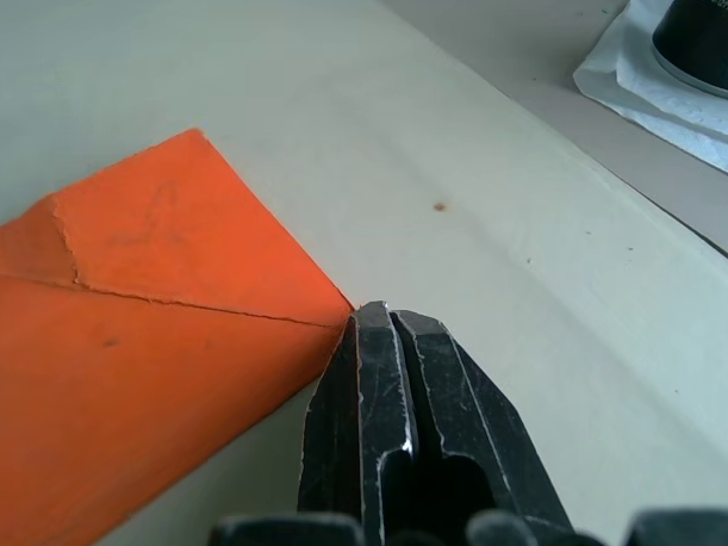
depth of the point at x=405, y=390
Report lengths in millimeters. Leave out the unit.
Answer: 69
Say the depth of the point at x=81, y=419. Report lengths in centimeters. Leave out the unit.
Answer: 8.5
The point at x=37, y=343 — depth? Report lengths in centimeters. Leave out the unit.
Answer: 9.0
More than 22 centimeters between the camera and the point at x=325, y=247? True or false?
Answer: False.
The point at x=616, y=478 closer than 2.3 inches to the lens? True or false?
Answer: False.
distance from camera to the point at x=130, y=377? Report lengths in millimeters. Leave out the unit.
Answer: 89
